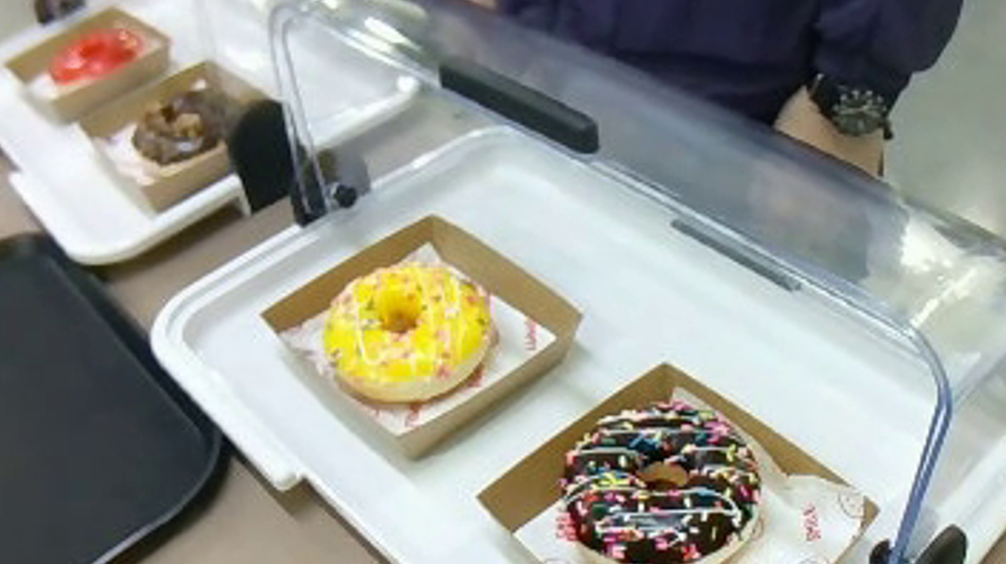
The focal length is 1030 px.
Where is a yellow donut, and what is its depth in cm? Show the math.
Pixel: (411, 334)
Edges: (326, 331), (494, 331)
Span in pixels = 494 − 326 = 168 px
Physical span ≈ 9.5 cm
Depth = focal length × physical span / span in pixels = 1030 × 9.5 / 168 = 58.2 cm
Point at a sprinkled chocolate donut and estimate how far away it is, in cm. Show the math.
Pixel: (659, 485)
Edges: (562, 487), (759, 487)
Span in pixels = 759 − 562 = 197 px
Physical span ≈ 9.1 cm
Depth = focal length × physical span / span in pixels = 1030 × 9.1 / 197 = 47.6 cm
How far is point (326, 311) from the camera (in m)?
0.605
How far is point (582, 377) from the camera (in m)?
0.573
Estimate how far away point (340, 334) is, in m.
0.559
